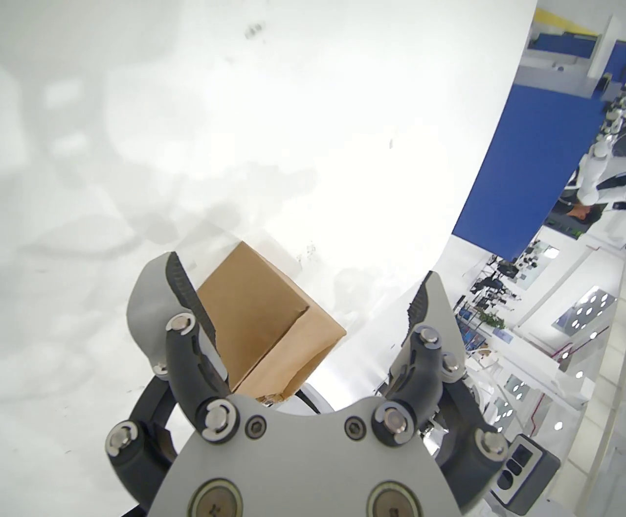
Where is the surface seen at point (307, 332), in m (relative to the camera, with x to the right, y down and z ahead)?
(0.002, 0.049, 0.167)

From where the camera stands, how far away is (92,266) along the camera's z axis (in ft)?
0.405

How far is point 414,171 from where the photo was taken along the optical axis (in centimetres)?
28.2

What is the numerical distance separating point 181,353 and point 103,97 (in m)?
0.111

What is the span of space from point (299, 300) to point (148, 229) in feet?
0.321

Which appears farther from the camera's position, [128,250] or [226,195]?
[226,195]

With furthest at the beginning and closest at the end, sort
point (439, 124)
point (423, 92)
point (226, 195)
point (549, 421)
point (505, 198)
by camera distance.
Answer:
point (549, 421) > point (505, 198) > point (439, 124) > point (423, 92) > point (226, 195)

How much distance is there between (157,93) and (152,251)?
84 mm

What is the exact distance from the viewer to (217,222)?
0.158 metres

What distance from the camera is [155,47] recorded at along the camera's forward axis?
0.093 metres

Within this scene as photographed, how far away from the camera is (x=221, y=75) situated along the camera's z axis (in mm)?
114

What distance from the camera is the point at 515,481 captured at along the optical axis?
19.0cm

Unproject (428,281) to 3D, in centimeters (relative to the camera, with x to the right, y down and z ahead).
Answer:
(6.2, 0.8, 11.5)

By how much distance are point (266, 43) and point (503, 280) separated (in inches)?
313.50

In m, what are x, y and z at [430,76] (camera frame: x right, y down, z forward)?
(0.119, -0.177, 0.209)

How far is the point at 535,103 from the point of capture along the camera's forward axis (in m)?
0.634

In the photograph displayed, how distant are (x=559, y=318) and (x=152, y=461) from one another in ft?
27.851

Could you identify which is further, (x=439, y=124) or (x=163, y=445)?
(x=439, y=124)

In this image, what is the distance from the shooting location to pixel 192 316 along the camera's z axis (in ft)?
0.259

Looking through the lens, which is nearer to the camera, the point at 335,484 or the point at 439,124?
the point at 335,484

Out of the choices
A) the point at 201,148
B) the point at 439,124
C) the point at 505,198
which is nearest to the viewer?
the point at 201,148

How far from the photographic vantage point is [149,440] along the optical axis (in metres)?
0.066

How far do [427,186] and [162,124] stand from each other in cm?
32.6
